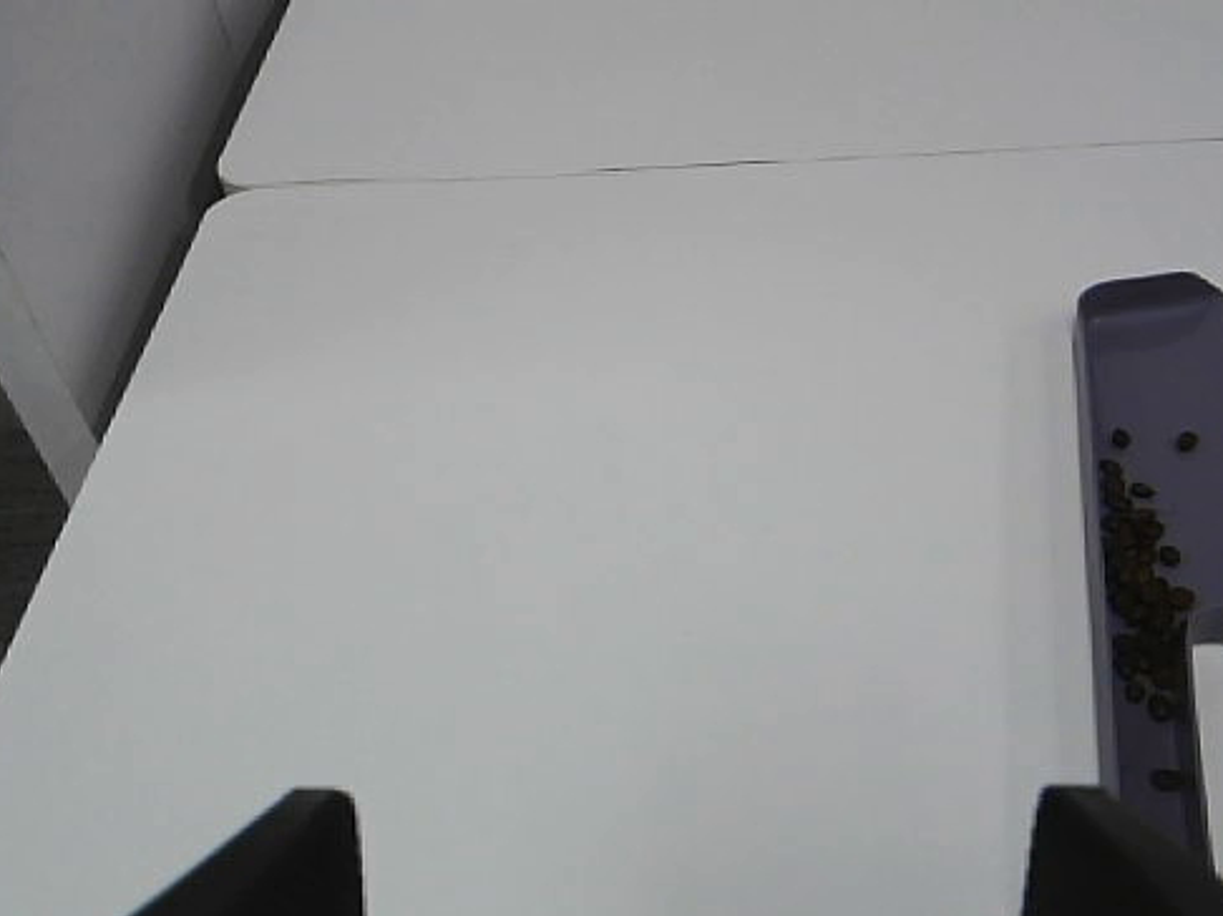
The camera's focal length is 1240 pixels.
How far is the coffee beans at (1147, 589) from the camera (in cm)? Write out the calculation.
Actual size ≈ 2.9 cm
Opposite edges: (1105, 593), (1185, 587)
Size in the image = √((1185 - 1105)² + (593 - 587)²) = 80 px
Depth = focal length · actual size / size in the image = 1240 · 2.9 / 80 = 45.0 cm
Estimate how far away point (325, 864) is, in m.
0.108
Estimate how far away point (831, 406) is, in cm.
54.5
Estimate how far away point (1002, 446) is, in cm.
52.5
